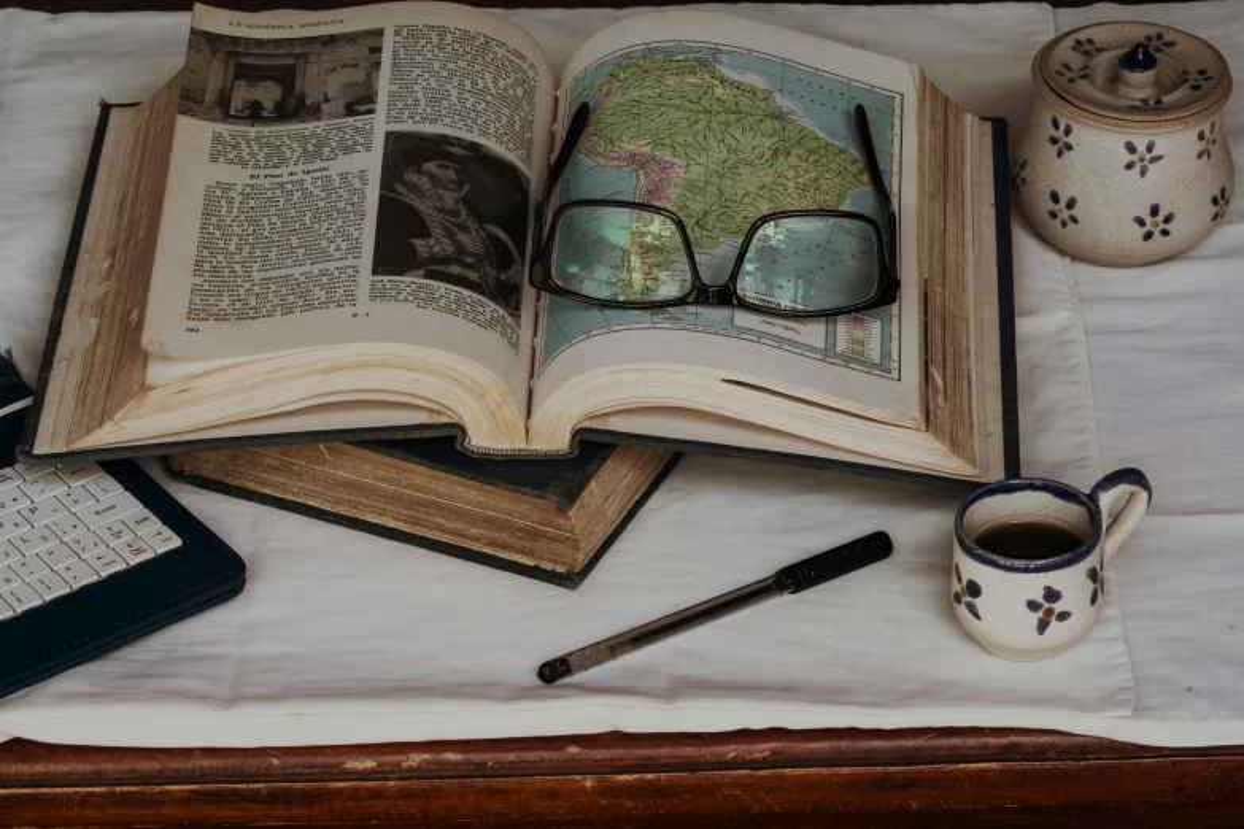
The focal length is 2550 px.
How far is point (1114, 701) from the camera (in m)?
0.921
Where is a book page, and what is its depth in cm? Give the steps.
Pixel: (723, 178)
Endpoints: (669, 13), (831, 404)
Apparent span = sqrt((831 - 669)**2 + (404 - 13)**2) = 423 px
Physical span ~ 17.2 cm
Distance = focal length * physical span / apparent span = 2550 * 17.2 / 423 = 103.7 cm
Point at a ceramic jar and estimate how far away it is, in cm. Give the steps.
Pixel: (1127, 143)
Endpoints: (1101, 264), (1149, 26)
Apparent span = sqrt((1149 - 1101)**2 + (264 - 26)**2) = 243 px
Physical span ~ 10.1 cm
Distance = focal length * physical span / apparent span = 2550 * 10.1 / 243 = 106.0 cm
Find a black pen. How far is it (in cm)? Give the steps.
Pixel: (723, 605)
Endpoints: (539, 675), (888, 542)
Apparent span = sqrt((888 - 539)**2 + (675 - 542)**2) = 373 px
Physical span ~ 14.1 cm
Distance = focal length * physical span / apparent span = 2550 * 14.1 / 373 = 96.4 cm
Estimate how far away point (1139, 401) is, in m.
1.046
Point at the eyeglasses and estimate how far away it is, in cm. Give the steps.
Pixel: (760, 264)
Endpoints: (534, 242), (896, 264)
Apparent span = sqrt((896 - 534)**2 + (264 - 242)**2) = 363 px
Physical span ~ 14.3 cm
Distance = focal length * physical span / apparent span = 2550 * 14.3 / 363 = 100.5 cm
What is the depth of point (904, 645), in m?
0.947
